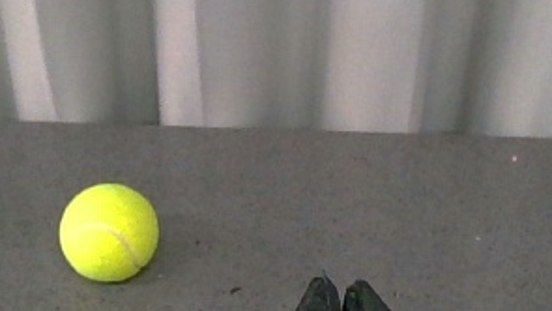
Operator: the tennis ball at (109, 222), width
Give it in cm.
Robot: 6.5 centimeters
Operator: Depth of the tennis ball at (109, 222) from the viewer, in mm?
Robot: I'd estimate 496 millimeters.
